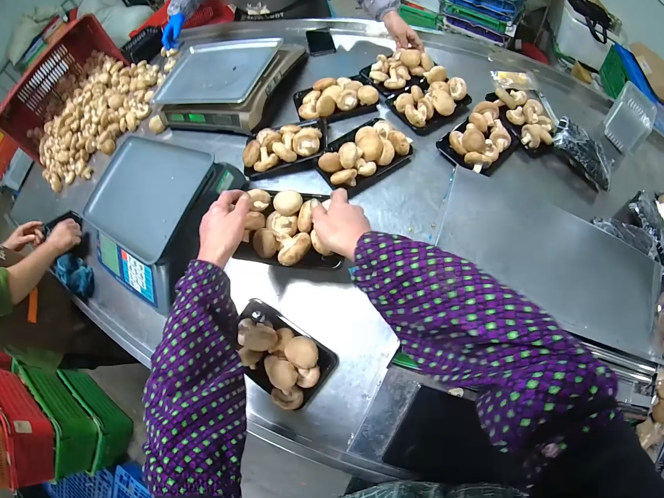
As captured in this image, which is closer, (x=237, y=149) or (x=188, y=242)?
(x=188, y=242)

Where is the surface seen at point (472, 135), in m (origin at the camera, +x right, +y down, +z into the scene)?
(0.289, -0.231, 0.546)

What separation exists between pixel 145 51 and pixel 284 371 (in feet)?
4.560

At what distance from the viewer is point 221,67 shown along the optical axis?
0.667 meters

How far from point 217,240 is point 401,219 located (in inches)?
13.67

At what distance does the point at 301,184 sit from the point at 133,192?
1.213 feet

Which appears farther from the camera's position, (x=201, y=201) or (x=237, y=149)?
(x=237, y=149)

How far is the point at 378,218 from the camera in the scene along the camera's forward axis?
0.593 metres

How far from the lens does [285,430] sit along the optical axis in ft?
1.621

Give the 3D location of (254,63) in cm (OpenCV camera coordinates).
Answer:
(-19.1, -46.7, 64.7)

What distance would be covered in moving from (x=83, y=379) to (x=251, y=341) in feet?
5.216

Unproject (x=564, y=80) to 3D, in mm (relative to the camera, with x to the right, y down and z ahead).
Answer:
(819, -581, 707)

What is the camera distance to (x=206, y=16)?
5.457ft

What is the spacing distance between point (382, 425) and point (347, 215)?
29.7 cm

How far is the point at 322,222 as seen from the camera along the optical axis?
40.2 centimetres

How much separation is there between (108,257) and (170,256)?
240mm

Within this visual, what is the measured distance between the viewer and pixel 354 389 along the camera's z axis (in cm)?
49.2

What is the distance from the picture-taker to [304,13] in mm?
856

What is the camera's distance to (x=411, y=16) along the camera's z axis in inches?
68.62

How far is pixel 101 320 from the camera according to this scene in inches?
22.16
